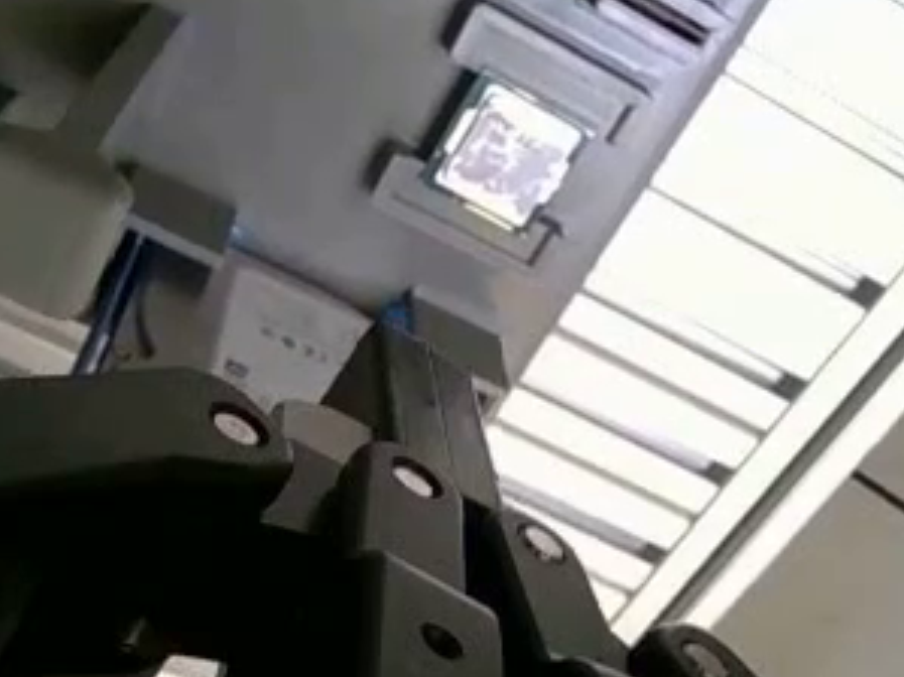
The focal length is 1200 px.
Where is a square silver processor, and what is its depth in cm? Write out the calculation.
Location: (509, 152)
Opposite edges: (454, 124), (560, 188)
Size in pixels = sqrt((560 - 454)^2 + (188 - 124)^2) = 124 px
Actual size: about 3.6 cm
Distance from the camera = focal length * actual size / size in pixels = 1200 * 3.6 / 124 = 34.8 cm
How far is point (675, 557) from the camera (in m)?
0.438
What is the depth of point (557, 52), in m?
0.327
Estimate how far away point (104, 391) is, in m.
0.105
